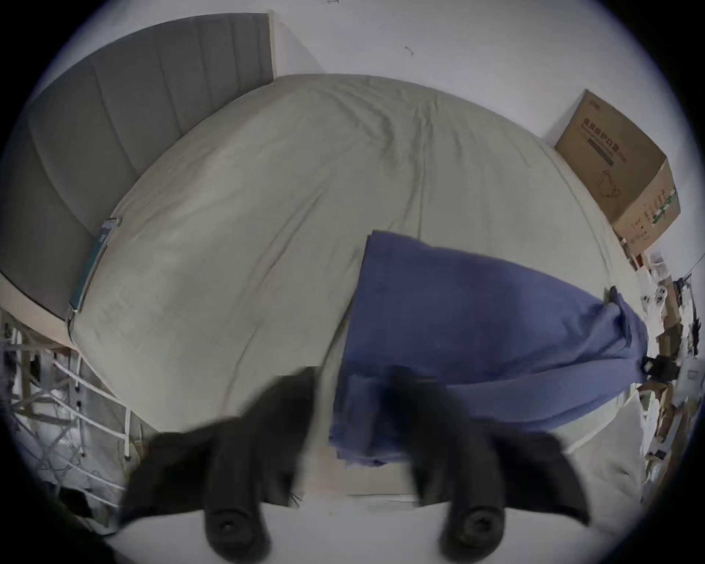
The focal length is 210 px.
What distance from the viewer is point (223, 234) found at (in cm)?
17.9

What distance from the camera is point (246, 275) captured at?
0.161m

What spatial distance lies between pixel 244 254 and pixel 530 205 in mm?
417

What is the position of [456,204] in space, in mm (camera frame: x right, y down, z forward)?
(125, -95, 221)

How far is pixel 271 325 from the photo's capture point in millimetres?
144

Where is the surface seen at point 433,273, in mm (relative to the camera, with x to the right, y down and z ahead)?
(67, -8, 165)

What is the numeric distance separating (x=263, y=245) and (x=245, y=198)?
0.253 ft

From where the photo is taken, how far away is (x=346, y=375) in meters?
0.130

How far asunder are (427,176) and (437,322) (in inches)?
7.77

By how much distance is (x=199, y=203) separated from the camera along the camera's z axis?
0.650 ft

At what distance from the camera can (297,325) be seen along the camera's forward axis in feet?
0.480

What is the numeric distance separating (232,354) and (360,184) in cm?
21.1

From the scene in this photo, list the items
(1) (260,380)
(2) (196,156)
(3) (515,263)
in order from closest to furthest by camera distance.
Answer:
(1) (260,380) < (3) (515,263) < (2) (196,156)

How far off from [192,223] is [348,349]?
8.48 inches

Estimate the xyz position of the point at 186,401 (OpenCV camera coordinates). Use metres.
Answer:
(-0.128, 0.091, 0.110)

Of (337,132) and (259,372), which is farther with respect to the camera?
(337,132)

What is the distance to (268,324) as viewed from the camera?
5.69 inches

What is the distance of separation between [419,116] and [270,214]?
42.2 cm

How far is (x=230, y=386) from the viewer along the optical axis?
121 mm

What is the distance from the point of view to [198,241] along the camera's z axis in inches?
6.83

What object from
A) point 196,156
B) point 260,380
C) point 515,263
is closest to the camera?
point 260,380

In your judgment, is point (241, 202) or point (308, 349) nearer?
point (308, 349)

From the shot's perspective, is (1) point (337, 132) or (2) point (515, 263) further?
(1) point (337, 132)
